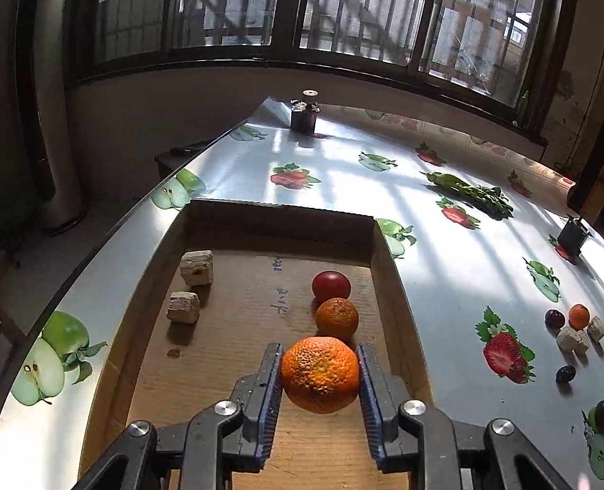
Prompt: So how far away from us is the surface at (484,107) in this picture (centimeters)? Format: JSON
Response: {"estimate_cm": 112.9}

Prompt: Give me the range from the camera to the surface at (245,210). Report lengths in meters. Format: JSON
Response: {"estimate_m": 0.299}

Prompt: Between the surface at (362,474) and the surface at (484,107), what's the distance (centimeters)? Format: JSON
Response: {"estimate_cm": 154.1}

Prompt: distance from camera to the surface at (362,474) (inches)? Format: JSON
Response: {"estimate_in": 5.5}

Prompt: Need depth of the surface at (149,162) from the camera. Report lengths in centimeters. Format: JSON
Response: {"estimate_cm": 147.7}

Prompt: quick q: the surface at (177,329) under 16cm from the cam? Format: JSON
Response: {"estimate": false}

